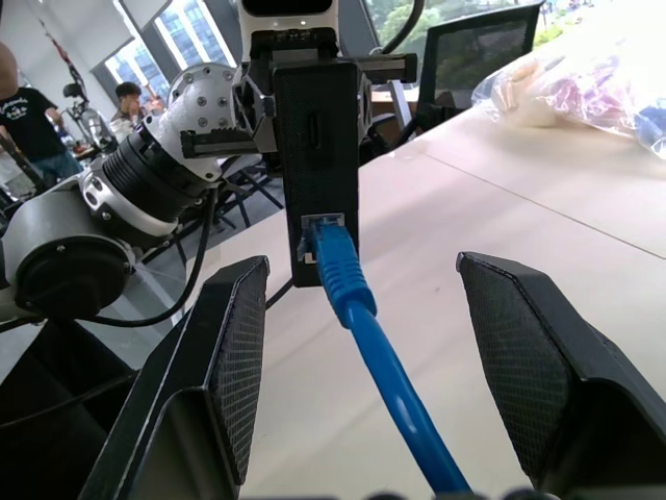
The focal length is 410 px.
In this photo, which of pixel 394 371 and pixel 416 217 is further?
pixel 416 217

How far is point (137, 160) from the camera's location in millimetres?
250

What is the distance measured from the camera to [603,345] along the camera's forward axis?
0.063 meters

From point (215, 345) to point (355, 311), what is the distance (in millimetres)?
30

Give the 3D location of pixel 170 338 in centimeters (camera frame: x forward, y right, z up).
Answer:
(6.7, -2.6, -1.5)

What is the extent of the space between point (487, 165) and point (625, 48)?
0.187 metres

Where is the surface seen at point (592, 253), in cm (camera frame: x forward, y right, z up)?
(32.0, 20.8, -0.3)

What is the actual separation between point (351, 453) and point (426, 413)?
21.0 cm

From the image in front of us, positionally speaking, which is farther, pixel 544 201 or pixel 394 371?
pixel 544 201

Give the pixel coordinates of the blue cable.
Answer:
[359,333]

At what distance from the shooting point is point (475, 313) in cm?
9.7

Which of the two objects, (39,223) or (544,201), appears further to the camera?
(544,201)

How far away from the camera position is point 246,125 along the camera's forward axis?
0.154 meters

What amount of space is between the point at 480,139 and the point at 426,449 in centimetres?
59.6

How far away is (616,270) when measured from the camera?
29.4cm

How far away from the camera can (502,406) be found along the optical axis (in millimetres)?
80

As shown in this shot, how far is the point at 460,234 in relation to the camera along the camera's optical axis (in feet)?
1.379

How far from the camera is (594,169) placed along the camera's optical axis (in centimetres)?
40.8
